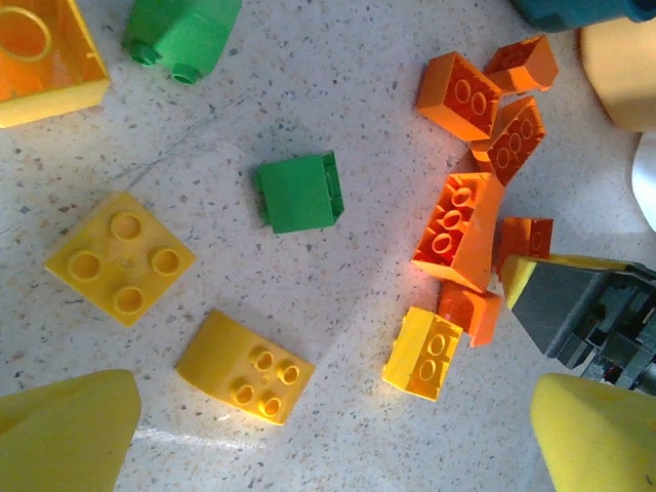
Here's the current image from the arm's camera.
### How wide is the curved yellow lego @ [243, 366] from the gripper's point of view?
0.031 m

### What's the grasp width for the small yellow lego @ [427, 352]?
0.037 m

### how long the curved yellow lego @ [243, 366] in real life
0.058 m

### Which is farther from the spot the photo was taken from, the green lego @ [299, 192] or the small yellow lego @ [427, 352]?
the small yellow lego

### hey which is further back, the flat yellow lego @ [118, 257] or the curved yellow lego @ [243, 366]
the curved yellow lego

